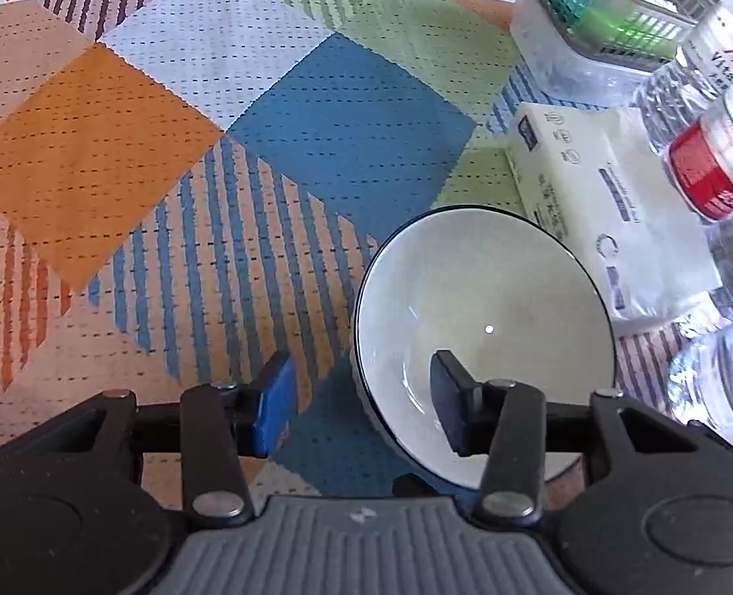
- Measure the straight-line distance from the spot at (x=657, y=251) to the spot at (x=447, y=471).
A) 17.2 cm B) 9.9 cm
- A
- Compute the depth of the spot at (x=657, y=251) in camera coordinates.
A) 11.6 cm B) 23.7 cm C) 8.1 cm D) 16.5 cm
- B
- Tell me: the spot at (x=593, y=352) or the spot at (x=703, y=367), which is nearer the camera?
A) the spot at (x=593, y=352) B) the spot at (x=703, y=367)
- A
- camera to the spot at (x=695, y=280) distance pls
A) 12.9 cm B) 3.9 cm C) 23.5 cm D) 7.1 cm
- C
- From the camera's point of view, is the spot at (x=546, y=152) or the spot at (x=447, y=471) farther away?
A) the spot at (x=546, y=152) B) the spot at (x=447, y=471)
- A
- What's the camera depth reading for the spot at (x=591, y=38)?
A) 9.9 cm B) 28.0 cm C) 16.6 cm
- B
